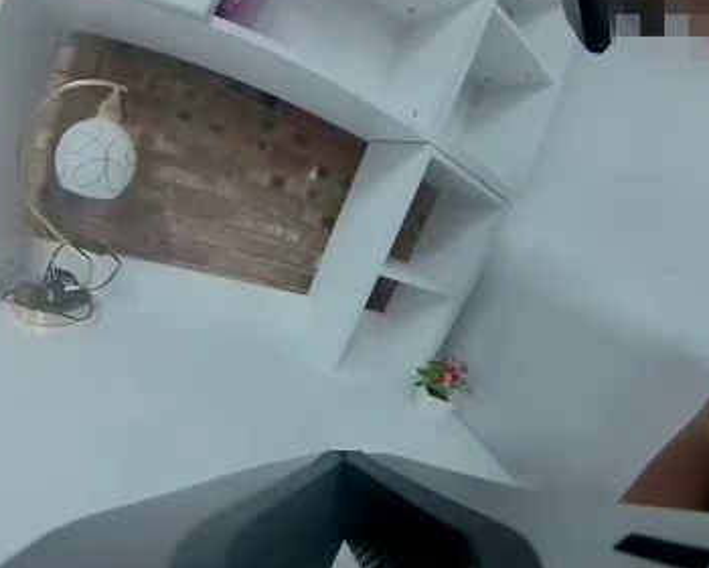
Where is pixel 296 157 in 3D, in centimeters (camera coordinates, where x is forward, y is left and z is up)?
(74.9, 14.6, 32.8)

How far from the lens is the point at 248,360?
22.88 inches

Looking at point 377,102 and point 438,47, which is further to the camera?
point 438,47

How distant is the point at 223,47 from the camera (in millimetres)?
386

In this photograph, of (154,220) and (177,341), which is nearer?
(177,341)

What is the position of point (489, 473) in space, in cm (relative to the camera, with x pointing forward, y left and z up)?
(53.4, -27.9, -38.4)

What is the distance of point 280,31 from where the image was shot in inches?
21.25

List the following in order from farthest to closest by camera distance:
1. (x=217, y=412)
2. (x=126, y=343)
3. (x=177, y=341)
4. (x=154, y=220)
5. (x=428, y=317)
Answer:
(x=428, y=317) → (x=154, y=220) → (x=177, y=341) → (x=126, y=343) → (x=217, y=412)

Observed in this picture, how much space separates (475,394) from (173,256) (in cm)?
93.7

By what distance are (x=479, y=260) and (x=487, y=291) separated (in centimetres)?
21.7

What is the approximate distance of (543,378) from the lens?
2.343 ft

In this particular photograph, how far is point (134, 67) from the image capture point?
0.493 metres

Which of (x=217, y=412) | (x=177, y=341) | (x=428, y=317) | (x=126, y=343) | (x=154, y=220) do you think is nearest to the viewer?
(x=217, y=412)

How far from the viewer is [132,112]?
53.1 centimetres

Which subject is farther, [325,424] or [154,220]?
[154,220]

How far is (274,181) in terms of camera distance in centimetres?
74.9

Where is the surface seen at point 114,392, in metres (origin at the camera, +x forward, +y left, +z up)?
(0.357, 0.350, -0.157)

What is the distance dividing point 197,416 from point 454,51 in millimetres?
779

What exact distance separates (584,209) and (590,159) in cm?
15.3

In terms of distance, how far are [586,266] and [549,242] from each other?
0.416ft

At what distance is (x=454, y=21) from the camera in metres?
0.507

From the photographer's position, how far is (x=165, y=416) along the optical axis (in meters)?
0.367

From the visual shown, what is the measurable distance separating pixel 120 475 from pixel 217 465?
122 mm
